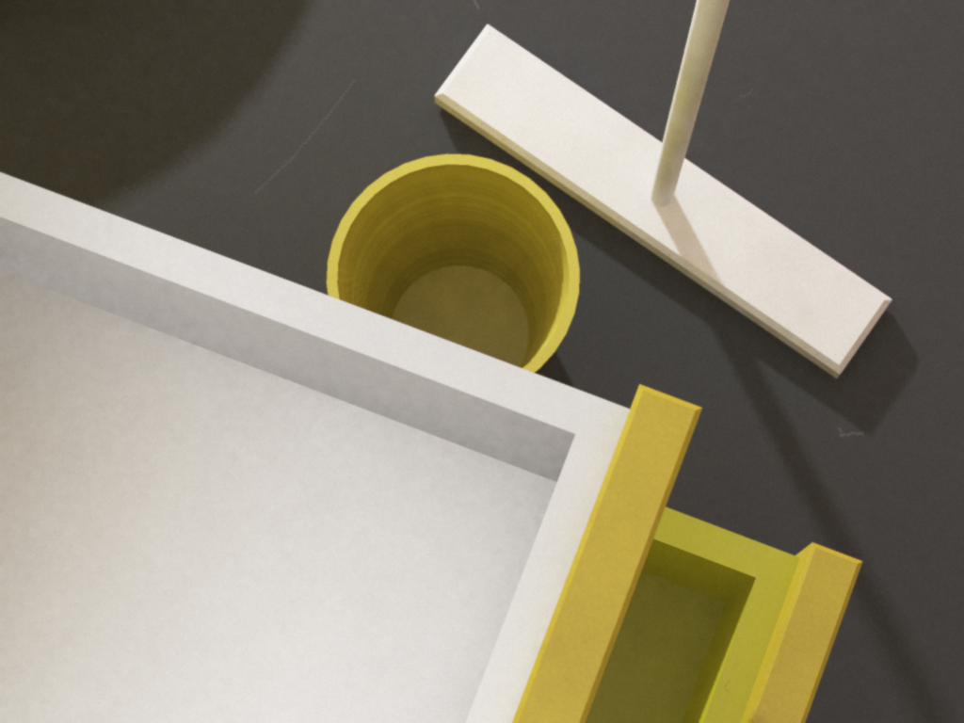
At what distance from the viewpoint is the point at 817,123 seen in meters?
0.795

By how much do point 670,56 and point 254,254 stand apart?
153mm

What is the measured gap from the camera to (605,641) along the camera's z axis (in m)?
0.424

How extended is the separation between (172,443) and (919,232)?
33.9 centimetres

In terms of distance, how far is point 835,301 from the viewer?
2.534 feet

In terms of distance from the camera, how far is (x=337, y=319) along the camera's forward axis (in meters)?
0.453

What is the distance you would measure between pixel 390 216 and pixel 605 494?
30.3 cm

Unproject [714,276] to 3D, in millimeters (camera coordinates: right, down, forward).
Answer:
(75, -27, 774)

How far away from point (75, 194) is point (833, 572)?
346mm

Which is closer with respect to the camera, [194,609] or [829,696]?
[194,609]

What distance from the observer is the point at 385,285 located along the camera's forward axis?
29.86 inches

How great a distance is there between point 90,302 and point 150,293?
54mm

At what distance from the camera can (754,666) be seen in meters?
0.556

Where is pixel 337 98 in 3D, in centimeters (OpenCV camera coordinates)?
(-4.8, -8.7, 79.8)

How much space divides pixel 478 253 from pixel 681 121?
11.3cm

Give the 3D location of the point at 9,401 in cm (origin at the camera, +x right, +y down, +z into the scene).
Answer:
(-10.5, 0.9, 53.2)

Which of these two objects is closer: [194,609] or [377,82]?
[194,609]

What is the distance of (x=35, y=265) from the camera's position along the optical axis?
0.507 m

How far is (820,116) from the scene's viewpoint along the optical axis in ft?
2.609

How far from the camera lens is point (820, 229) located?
789 millimetres
